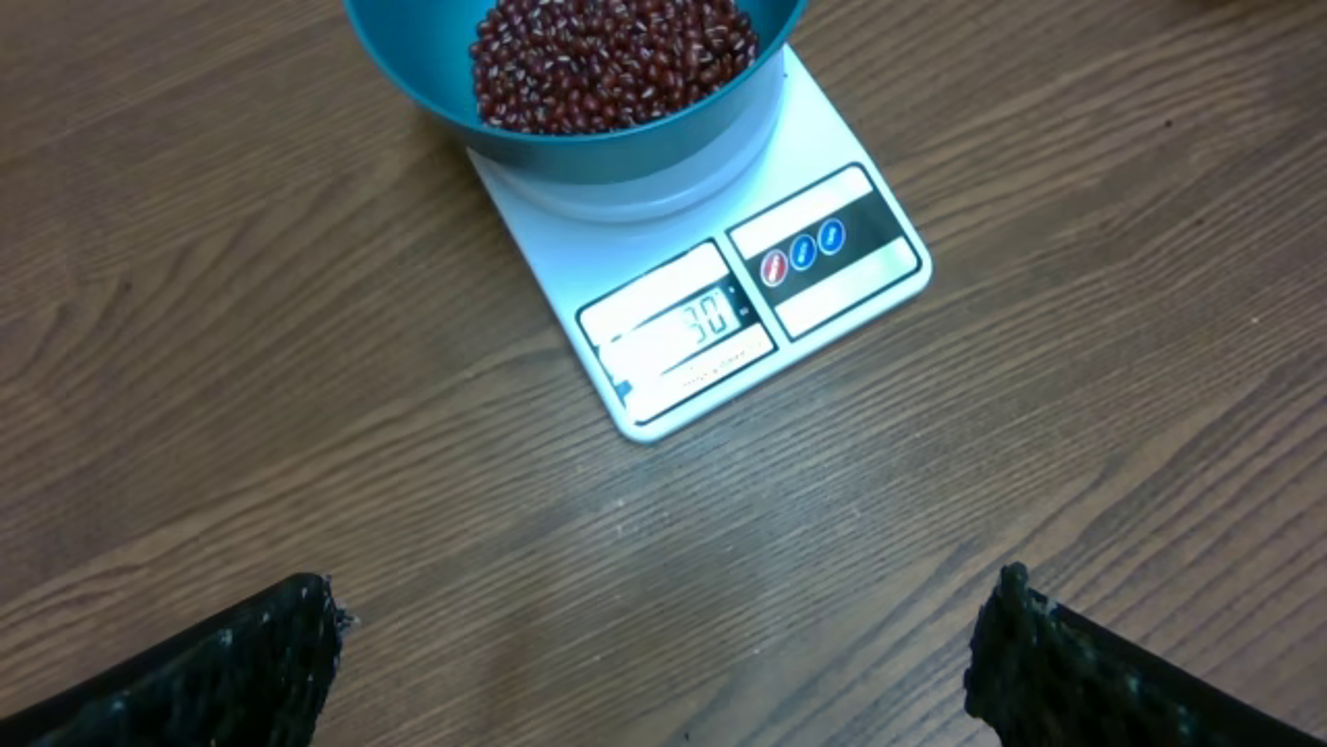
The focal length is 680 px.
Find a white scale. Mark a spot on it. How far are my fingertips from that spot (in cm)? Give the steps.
Where the fingertips would meet: pixel (659, 613), depth ~ 9.5 cm
White scale: pixel (712, 266), depth ~ 28.5 cm
Ahead = object depth - fingertip depth = 28.5 - 9.5 = 19.0 cm
Right of the fingertips ~ 2.0 cm
Down from the fingertips ~ -8.0 cm
Total distance = sqrt(ahead**2 + right**2 + down**2) = sqrt(19.0**2 + 2.0**2 + (-8.0)**2) = 20.7 cm
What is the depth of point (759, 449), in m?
0.286
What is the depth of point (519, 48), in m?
0.284
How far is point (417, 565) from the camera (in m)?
0.280
